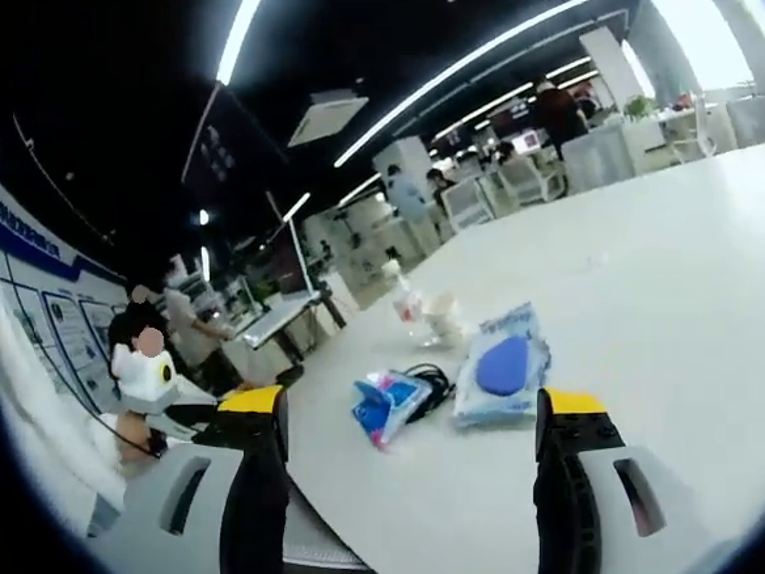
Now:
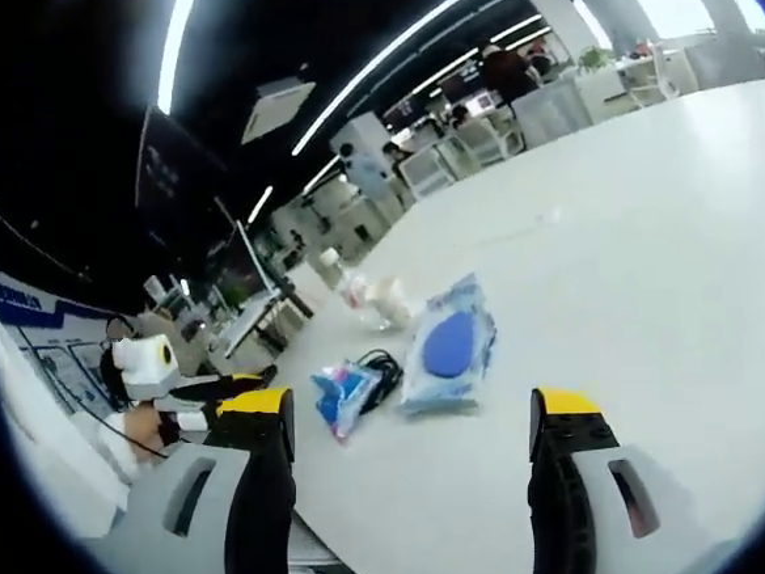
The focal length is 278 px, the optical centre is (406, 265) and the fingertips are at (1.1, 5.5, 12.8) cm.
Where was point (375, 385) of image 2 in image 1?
[426, 396]
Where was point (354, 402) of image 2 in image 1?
[403, 411]
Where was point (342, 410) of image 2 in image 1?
[391, 418]
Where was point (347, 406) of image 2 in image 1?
[396, 414]
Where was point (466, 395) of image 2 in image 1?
[527, 410]
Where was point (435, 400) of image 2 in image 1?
[495, 413]
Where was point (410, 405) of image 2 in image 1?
[466, 417]
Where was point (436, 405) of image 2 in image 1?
[495, 418]
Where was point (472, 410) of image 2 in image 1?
[526, 425]
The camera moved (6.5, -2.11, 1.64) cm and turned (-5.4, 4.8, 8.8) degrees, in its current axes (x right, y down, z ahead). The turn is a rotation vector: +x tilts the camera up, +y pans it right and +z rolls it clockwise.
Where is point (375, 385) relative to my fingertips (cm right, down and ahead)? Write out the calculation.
Same point in image 1: (426, 396)
Lens distortion: too large to triangulate
Depth ≈ 35.0 cm
Right of the camera ≈ -4.3 cm
Down from the camera ≈ 16.3 cm
Offset = (right, down, depth) − fingertips = (-4.3, 16.3, 35.0) − (1.1, 5.5, 12.8) = (-5.4, 10.8, 22.2) cm
Between the fingers? no
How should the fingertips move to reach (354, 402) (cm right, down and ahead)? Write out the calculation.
Same point in image 1: (403, 411)
Lens distortion: too large to triangulate
Depth ≈ 32.7 cm
Right of the camera ≈ -6.9 cm
Down from the camera ≈ 18.0 cm
Offset = (right, down, depth) − fingertips = (-6.9, 18.0, 32.7) − (1.1, 5.5, 12.8) = (-8.0, 12.5, 19.9) cm
Between the fingers? no
